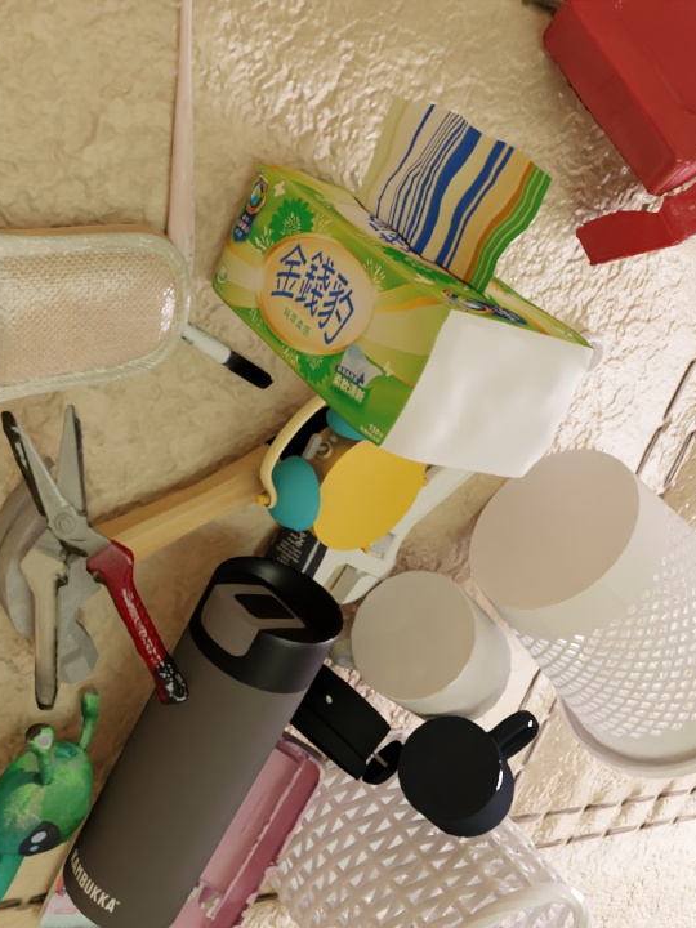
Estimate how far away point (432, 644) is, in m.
0.796
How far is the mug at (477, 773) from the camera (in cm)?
83.1
